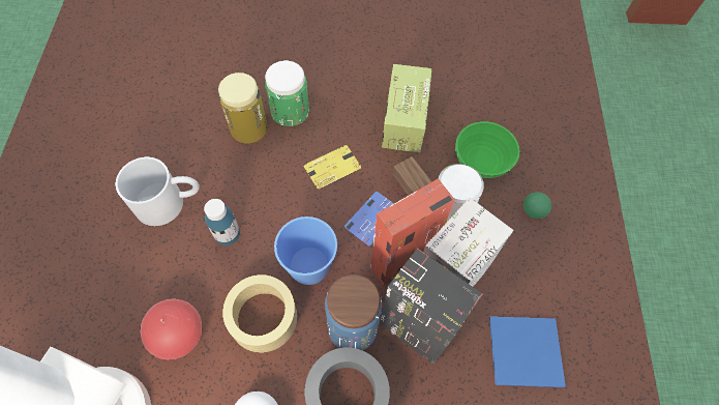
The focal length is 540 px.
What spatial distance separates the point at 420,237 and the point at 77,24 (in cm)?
83.8

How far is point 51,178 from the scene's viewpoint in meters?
0.92

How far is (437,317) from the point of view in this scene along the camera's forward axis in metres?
0.64

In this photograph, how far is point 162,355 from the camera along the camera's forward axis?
741 mm

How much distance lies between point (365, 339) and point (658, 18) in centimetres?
215.7

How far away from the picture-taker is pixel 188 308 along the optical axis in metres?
0.76

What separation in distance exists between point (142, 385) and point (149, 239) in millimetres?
230

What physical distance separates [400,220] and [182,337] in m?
0.34

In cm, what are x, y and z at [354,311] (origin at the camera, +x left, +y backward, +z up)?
(0.7, -67.6, -13.4)

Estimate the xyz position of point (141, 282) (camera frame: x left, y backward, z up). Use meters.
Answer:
(0.341, -0.840, -0.124)

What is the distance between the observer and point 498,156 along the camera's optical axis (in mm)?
950

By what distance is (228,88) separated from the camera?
86.1cm

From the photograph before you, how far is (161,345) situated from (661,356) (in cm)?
153.4

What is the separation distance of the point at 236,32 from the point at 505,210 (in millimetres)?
623

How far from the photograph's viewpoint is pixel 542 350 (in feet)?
2.64

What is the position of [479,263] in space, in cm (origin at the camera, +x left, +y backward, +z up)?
(-15.1, -69.5, -7.7)

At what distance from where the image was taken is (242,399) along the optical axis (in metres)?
0.72

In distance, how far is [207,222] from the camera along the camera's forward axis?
810 mm
